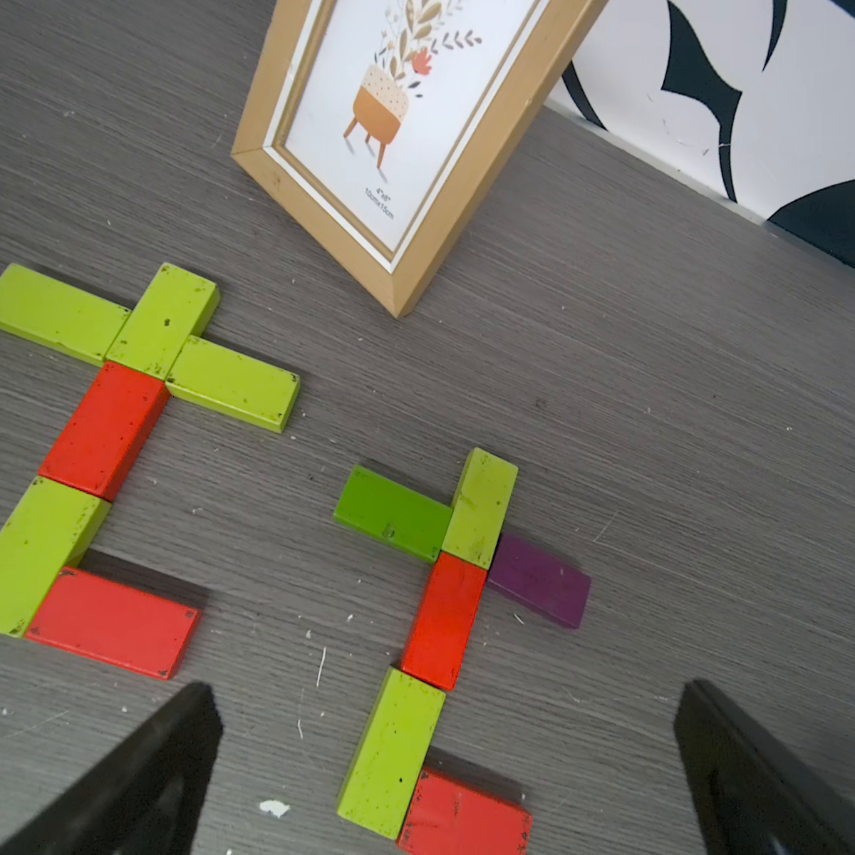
(1) Camera view: the laid letters @ column 104, row 429 left or right of the gripper?
Solution: Left.
(2) Along the approach direction, how far is the laid letters @ column 104, row 429 past the fingertips (centimetres)?
Solution: Approximately 14.1 centimetres.
